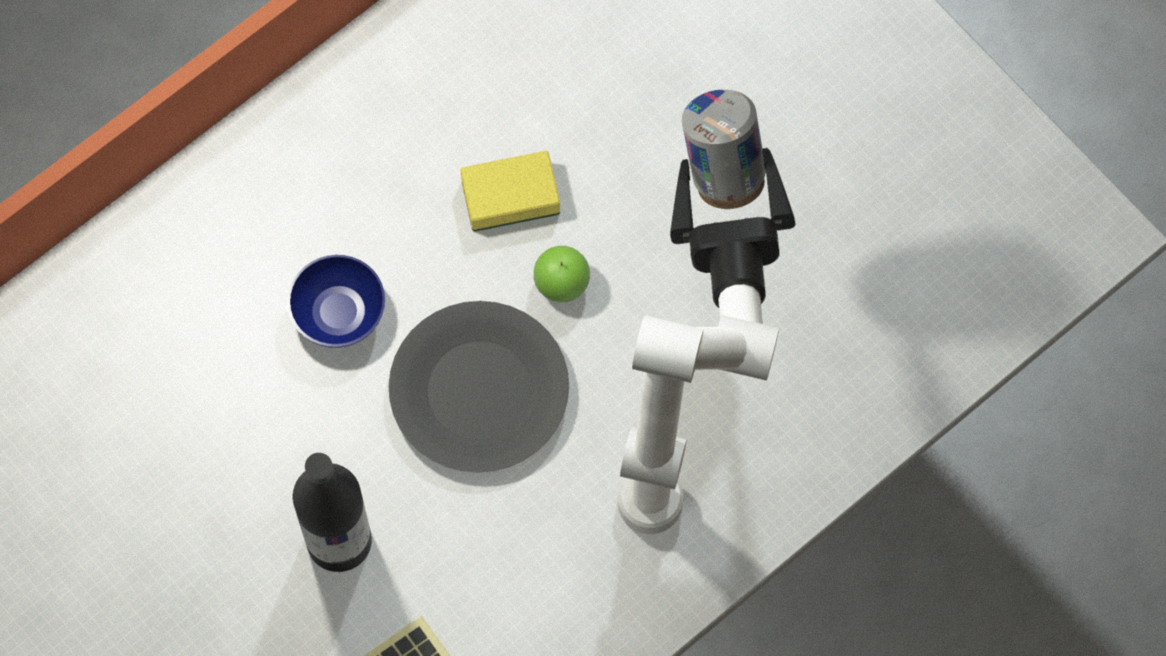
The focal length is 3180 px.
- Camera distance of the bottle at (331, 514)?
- Close to 347 centimeters.
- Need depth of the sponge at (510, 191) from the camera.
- That's 378 centimeters.
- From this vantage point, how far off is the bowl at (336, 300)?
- That's 377 centimeters.
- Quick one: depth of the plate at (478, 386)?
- Approximately 373 centimeters.
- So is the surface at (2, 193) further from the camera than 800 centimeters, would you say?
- no
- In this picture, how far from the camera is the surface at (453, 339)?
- That's 375 centimeters.
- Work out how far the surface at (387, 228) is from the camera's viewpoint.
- About 380 centimeters from the camera.
